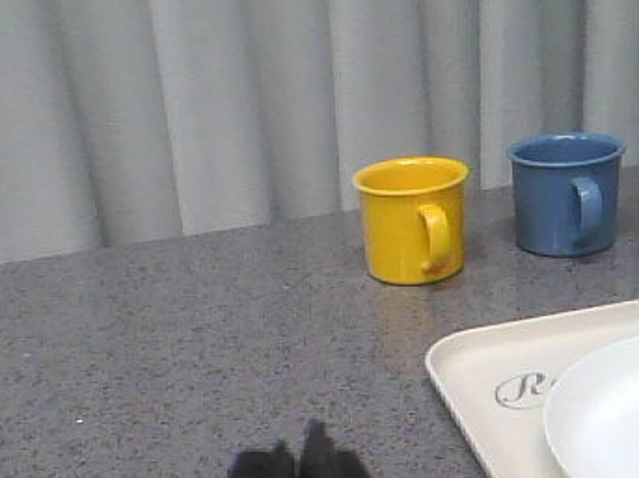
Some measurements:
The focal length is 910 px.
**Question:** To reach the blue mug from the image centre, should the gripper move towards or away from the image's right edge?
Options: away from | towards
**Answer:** towards

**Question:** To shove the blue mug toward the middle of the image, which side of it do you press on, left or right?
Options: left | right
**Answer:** right

